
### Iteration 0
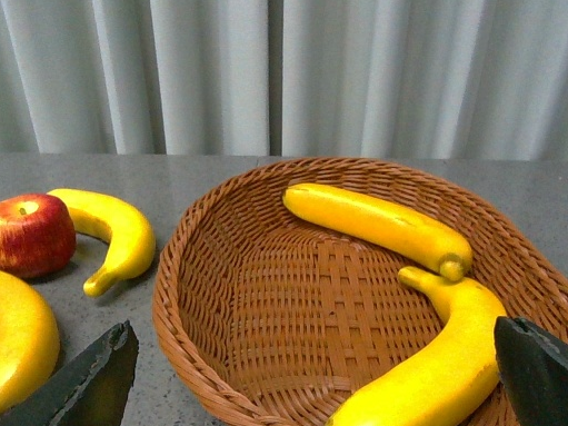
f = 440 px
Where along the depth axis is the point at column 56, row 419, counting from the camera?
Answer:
Roughly 3 inches

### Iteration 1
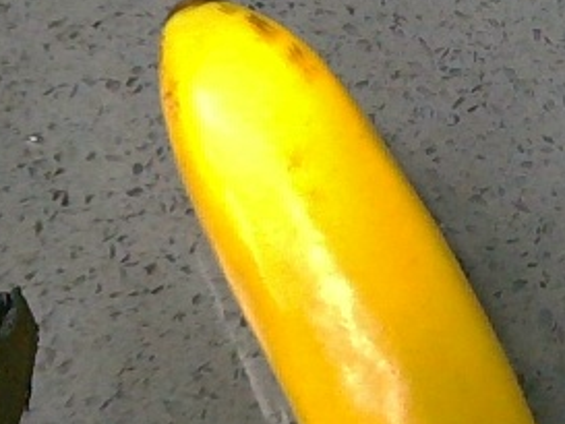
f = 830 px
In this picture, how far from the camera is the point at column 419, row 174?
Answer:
Roughly 7 inches
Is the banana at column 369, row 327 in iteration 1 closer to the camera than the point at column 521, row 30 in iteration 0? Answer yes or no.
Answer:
Yes
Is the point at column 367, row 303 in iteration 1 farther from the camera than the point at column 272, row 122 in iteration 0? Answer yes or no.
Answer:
No
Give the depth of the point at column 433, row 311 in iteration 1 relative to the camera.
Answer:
Roughly 5 inches
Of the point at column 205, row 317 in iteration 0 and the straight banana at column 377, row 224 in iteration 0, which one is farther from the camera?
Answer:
The straight banana at column 377, row 224 in iteration 0
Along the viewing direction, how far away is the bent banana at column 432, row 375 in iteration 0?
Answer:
Roughly 9 inches
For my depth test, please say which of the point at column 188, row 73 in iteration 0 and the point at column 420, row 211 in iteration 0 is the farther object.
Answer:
The point at column 188, row 73 in iteration 0
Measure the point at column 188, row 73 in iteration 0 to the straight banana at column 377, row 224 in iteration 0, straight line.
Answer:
Roughly 14 inches
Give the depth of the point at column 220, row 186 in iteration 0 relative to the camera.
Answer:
Roughly 16 inches
